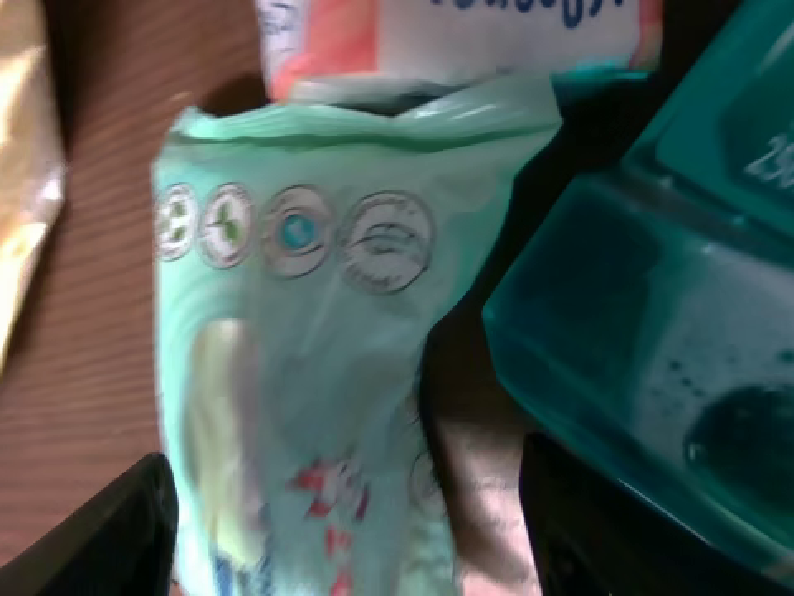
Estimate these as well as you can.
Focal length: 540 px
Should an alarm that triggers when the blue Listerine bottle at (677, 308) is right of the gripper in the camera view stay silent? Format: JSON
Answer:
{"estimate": "no"}
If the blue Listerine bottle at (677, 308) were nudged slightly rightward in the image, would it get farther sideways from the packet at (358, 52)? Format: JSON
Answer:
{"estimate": "yes"}
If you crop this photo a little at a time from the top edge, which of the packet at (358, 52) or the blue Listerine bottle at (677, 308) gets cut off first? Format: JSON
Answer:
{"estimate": "the packet"}
